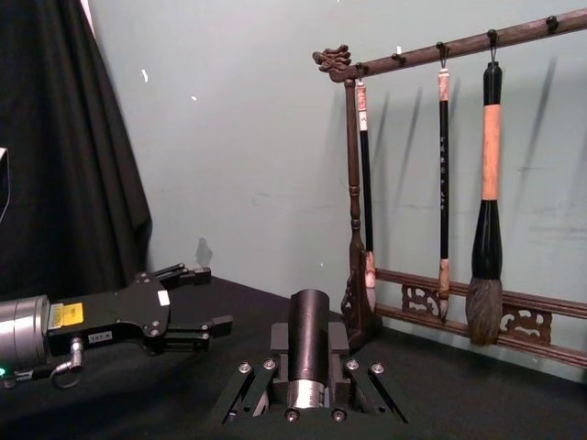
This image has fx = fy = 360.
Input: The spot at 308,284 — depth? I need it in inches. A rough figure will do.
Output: about 23 inches
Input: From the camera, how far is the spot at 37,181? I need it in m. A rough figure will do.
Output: about 0.84 metres
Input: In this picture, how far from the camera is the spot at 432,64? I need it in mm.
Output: about 392 millimetres
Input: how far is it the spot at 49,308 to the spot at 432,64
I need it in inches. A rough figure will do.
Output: about 17 inches
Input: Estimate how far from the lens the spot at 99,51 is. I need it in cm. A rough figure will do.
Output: about 87 centimetres
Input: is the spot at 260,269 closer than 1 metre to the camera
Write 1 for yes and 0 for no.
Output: 1
